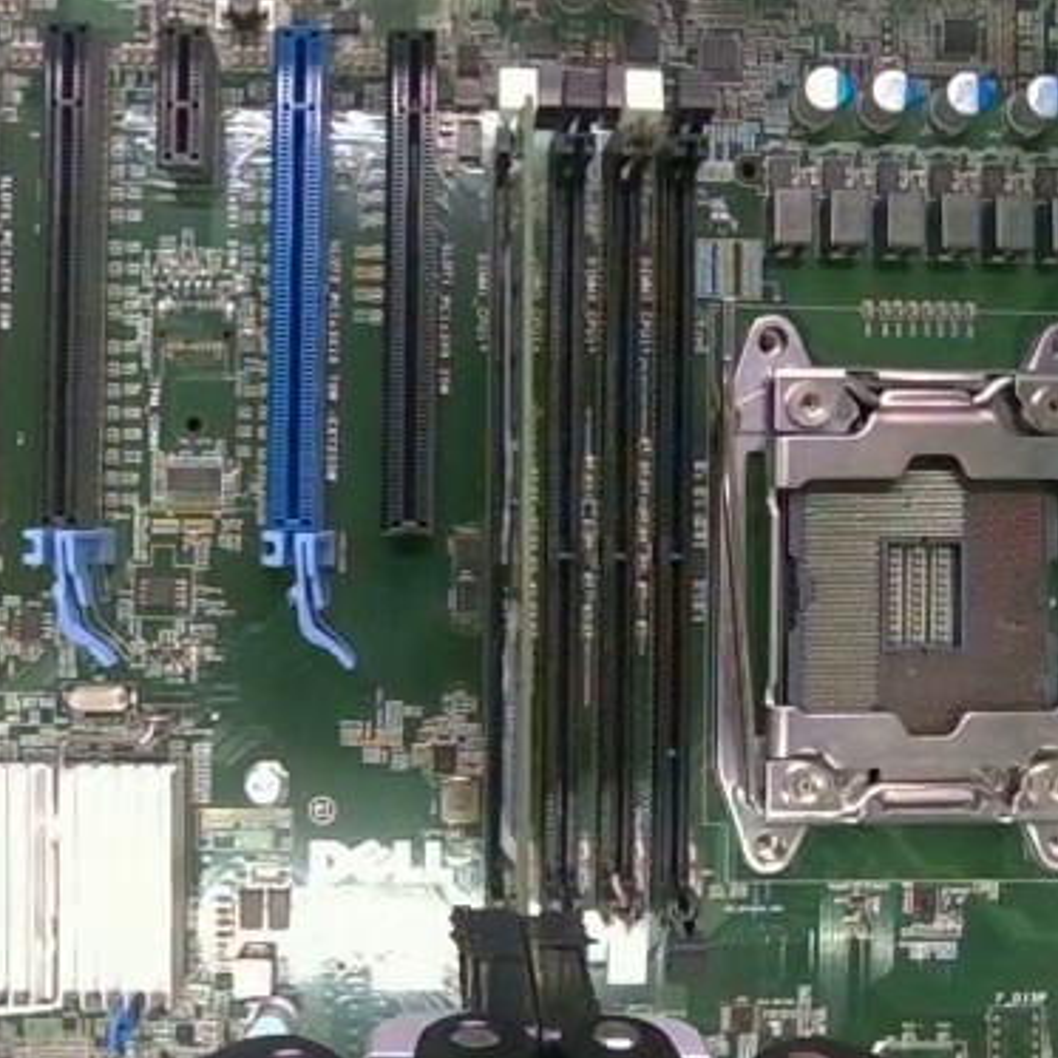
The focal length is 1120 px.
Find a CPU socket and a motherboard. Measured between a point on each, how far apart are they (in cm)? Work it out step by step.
CPU socket: at (943, 580), depth ≈ 20.7 cm
Motherboard: at (216, 690), depth ≈ 20.5 cm
Gap across the image ≈ 13.6 cm
Depth gap = 20.7 - 20.5 = 0.2 cm
Distance = √(gap across the image² + depth gap²) = √(13.6² + 0.2²) = 13.6 cm
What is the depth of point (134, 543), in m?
0.205
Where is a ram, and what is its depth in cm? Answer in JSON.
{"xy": [526, 492], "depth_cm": 20.3}
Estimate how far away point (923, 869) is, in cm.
20.9
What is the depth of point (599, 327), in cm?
20.7
